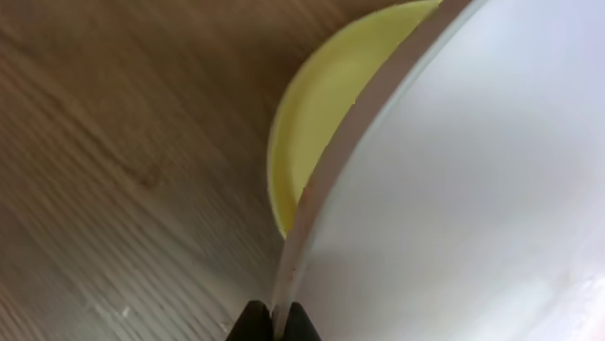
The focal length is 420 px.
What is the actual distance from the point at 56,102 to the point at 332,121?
0.178 m

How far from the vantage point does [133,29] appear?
0.860 feet

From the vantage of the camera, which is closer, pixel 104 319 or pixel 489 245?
pixel 489 245

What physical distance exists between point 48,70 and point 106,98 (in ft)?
0.141

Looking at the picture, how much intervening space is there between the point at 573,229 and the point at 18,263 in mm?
303

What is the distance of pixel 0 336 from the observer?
0.871ft

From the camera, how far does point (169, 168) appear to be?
0.863 ft

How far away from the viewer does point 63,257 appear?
0.867 ft

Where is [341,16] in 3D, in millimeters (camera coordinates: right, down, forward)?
(23, -94, 261)

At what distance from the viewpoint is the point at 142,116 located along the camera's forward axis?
26.3 centimetres

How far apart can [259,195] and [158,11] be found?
134mm

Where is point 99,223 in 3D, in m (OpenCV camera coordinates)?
(-0.131, 0.034, 0.264)

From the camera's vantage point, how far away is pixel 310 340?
0.074m

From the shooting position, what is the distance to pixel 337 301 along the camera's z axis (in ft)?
0.356

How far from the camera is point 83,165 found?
26.3 cm

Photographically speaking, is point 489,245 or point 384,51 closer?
point 489,245
